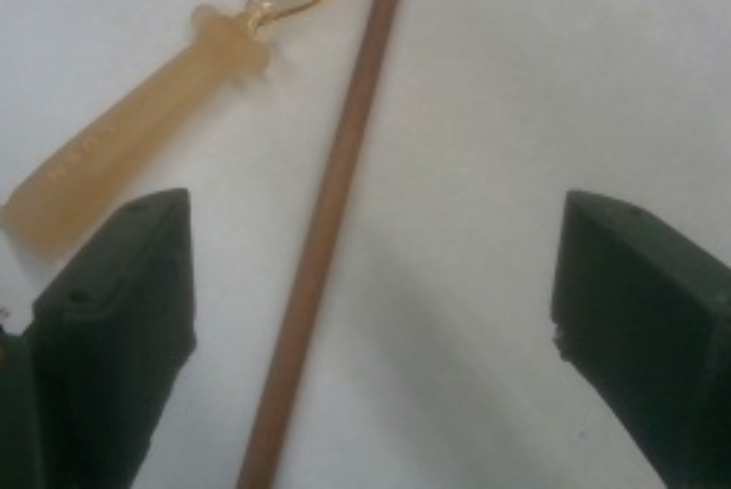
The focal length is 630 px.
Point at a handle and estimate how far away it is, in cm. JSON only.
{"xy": [59, 198], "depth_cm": 15.0}
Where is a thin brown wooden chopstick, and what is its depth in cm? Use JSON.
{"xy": [284, 366], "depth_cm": 15.2}
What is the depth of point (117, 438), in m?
0.070
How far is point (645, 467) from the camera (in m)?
0.143
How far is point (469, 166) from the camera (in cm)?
16.3
